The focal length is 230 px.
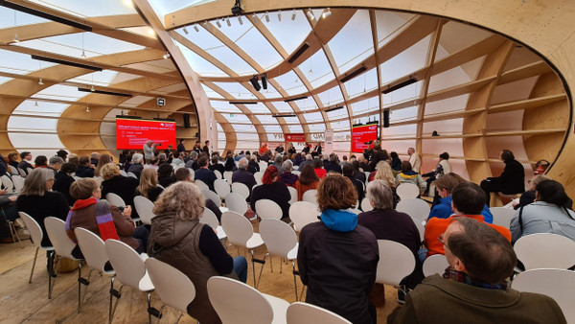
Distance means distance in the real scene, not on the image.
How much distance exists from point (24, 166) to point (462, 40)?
12.4 m

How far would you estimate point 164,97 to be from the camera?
15.4 m

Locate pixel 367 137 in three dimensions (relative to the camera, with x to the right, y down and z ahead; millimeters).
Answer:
(3916, -1196, 11453)

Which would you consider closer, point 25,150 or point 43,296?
point 43,296

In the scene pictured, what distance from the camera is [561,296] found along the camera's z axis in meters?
1.49

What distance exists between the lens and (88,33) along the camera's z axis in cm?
816

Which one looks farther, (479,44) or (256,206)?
(479,44)

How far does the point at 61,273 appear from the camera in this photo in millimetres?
2979

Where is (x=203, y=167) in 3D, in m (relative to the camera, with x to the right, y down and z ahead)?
(-1.93, 0.12, 5.38)

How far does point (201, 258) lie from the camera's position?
1.61 m

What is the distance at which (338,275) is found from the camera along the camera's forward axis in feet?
4.63

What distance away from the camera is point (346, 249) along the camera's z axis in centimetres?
143

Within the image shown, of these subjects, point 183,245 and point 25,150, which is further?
point 25,150

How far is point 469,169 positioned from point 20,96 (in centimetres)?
1783

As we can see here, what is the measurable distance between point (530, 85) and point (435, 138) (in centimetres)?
297

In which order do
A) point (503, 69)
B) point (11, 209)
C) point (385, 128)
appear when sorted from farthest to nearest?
point (385, 128) → point (503, 69) → point (11, 209)

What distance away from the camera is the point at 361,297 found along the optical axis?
144 cm

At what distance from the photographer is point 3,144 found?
11445mm

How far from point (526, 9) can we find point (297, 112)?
1317cm

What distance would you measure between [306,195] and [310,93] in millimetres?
10056

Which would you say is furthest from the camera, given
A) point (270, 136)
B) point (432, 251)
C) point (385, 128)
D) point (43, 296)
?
point (270, 136)

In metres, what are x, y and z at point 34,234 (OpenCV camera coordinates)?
(-2.76, 0.79, 2.55)

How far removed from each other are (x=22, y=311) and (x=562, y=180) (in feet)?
24.8
